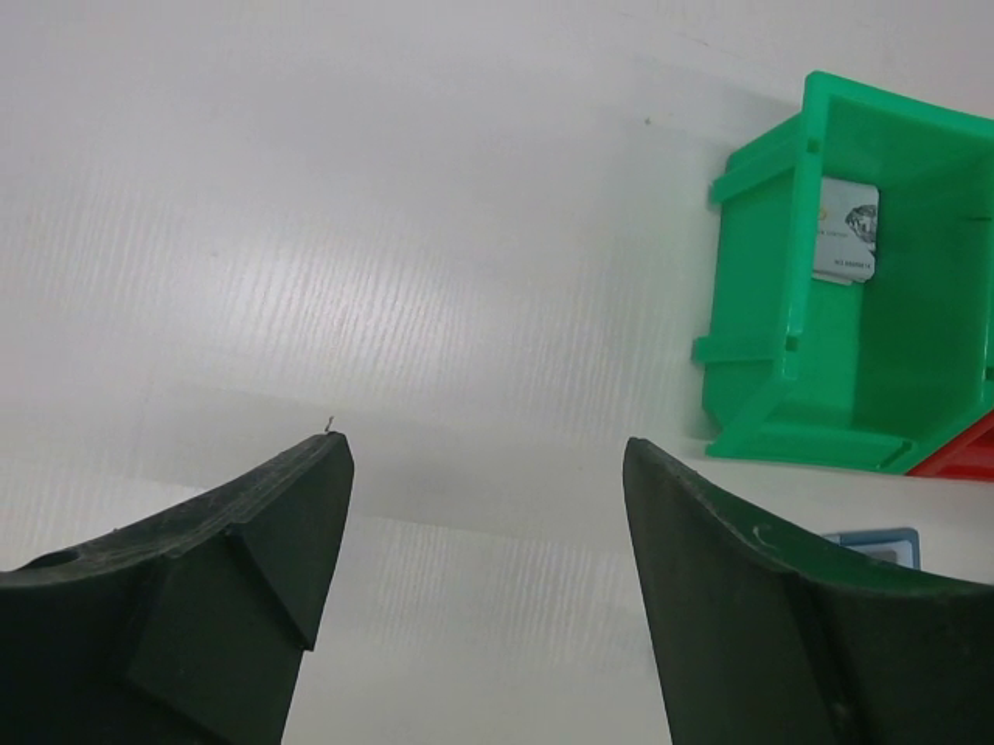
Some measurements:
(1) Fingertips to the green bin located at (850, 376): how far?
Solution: 29.8 cm.
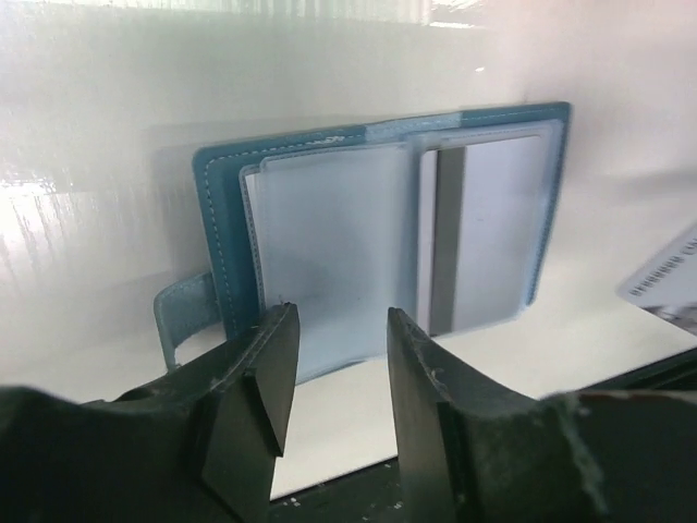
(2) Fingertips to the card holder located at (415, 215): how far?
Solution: 4.7 cm.
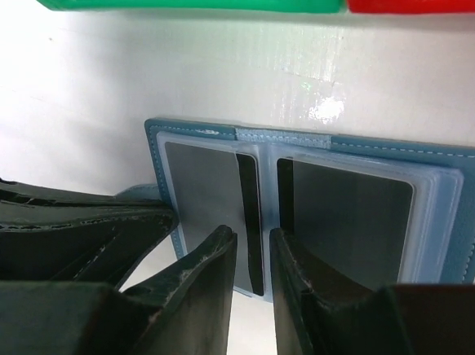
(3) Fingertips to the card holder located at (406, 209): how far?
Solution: 6.7 cm.
